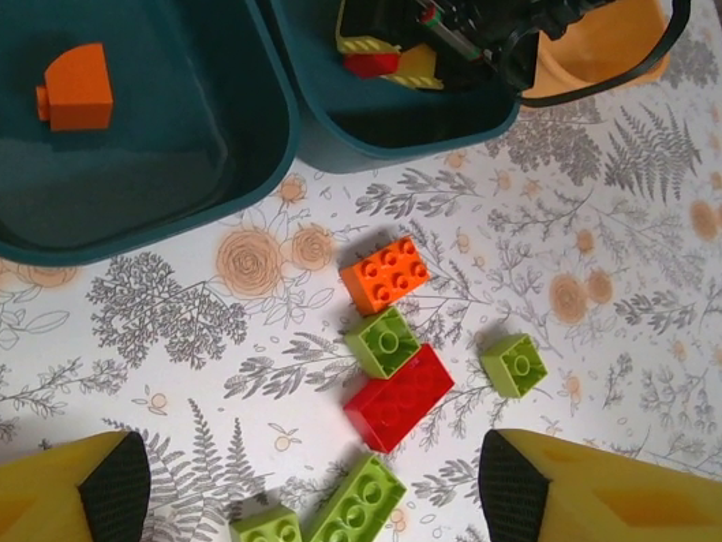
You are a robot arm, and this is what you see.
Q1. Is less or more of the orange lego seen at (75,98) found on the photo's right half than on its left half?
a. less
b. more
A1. a

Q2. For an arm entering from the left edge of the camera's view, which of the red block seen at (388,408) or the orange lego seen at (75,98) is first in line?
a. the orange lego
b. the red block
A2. a

